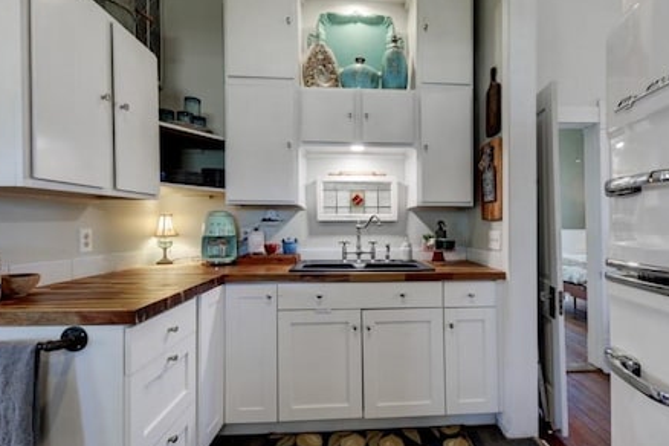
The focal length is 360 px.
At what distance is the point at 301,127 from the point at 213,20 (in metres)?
1.13

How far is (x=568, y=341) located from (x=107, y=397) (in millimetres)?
3695

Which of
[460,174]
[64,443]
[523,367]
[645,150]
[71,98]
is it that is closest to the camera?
[645,150]

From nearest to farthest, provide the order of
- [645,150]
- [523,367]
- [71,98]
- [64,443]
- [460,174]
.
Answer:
[645,150]
[64,443]
[71,98]
[523,367]
[460,174]

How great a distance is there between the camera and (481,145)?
2283 millimetres

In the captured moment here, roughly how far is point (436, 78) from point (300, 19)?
99cm

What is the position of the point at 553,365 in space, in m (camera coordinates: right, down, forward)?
(1.29, 0.83, 1.99)

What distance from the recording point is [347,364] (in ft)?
6.57

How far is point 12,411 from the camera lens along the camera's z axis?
1167 millimetres

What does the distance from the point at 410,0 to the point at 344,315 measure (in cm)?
218

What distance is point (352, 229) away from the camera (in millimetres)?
2653

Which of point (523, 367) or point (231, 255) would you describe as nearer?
point (523, 367)

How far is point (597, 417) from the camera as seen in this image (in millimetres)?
2111

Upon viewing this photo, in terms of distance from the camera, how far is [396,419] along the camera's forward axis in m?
2.04

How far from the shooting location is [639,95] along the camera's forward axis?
27.1 inches

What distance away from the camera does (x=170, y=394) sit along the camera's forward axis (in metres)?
1.53

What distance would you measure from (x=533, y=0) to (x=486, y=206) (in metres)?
1.18

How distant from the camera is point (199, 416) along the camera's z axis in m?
1.78

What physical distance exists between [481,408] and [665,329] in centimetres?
159

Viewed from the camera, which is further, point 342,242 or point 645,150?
point 342,242

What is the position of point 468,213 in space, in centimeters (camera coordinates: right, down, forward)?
(100, -7, 256)

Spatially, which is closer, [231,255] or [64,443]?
[64,443]

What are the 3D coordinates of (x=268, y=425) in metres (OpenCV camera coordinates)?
(-0.35, 1.14, 2.09)
